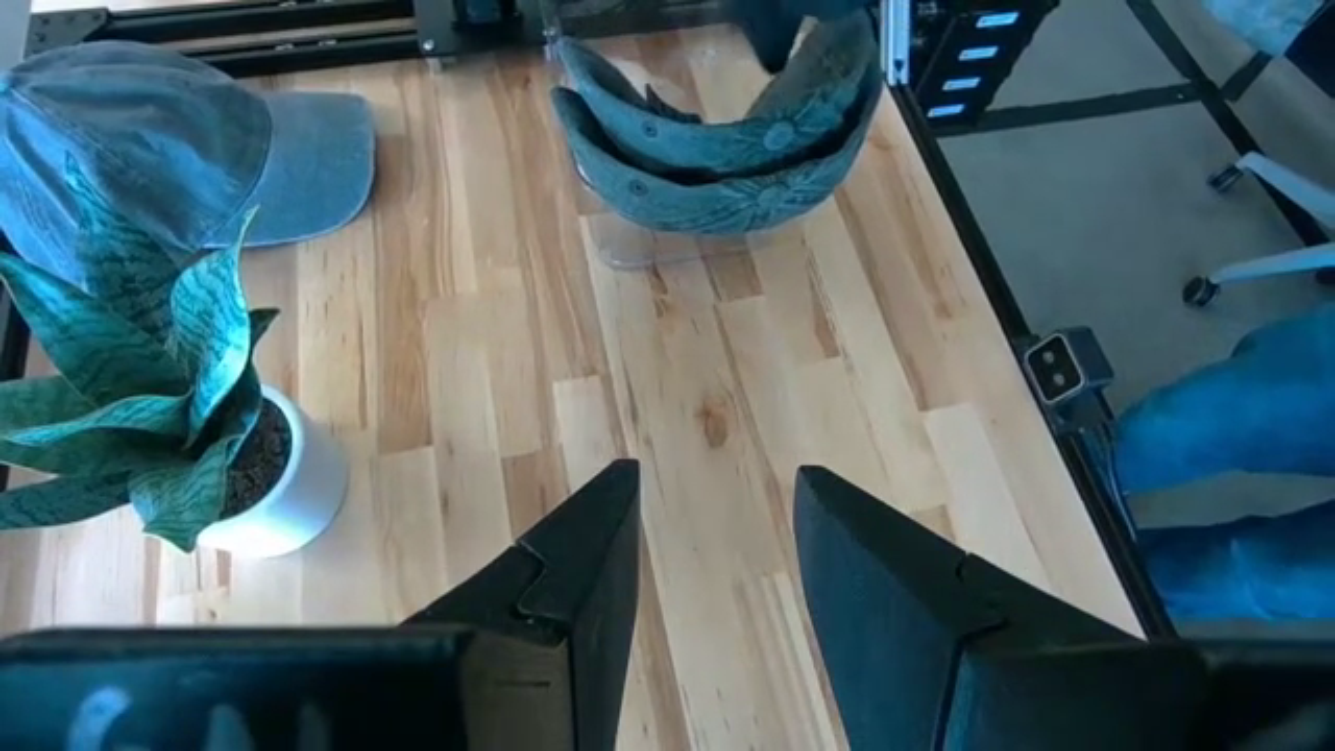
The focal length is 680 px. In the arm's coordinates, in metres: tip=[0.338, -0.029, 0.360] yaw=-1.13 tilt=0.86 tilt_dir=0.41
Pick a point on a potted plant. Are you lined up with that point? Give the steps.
Potted plant: at (159, 434)
Spot straight below the gripper: (672, 688)
Offset right in the picture ≈ -0.252 m
Offset up in the picture ≈ 0.097 m
Picture right, in the arm's axes = (cos(yaw), sin(yaw)) = (cos(-1.13), sin(-1.13)) = (0.427, -0.904)
Picture up, in the arm's axes = (-sin(yaw), cos(yaw)) = (0.904, 0.427)
Move = offset right * picture right + offset up * picture up = -0.252 * (0.427, -0.904) + 0.097 * (0.904, 0.427) = (-0.020, 0.269) m
Goal = tip + move = (0.338, -0.029) + (-0.020, 0.269) = (0.318, 0.240) m
Length of the move = sqrt((-0.020)^2 + 0.269^2) = 0.270 m
Lined up (within 0.02 m)? 0.270 >= 0.02, so no
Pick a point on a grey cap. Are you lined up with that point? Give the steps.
Grey cap: at (739, 205)
Spot straight below the gripper: (672, 688)
Offset right in the picture ≈ 0.033 m
Offset up in the picture ≈ 0.236 m
Picture right, in the arm's axes = (cos(yaw), sin(yaw)) = (cos(-1.13), sin(-1.13)) = (0.427, -0.904)
Picture up, in the arm's axes = (-sin(yaw), cos(yaw)) = (0.904, 0.427)
Move = offset right * picture right + offset up * picture up = 0.033 * (0.427, -0.904) + 0.236 * (0.904, 0.427) = (0.227, 0.071) m
Goal = tip + move = (0.338, -0.029) + (0.227, 0.071) = (0.565, 0.042) m
Length of the move = sqrt(0.227^2 + 0.071^2) = 0.238 m
Lined up (within 0.02 m)? 0.238 >= 0.02, so no
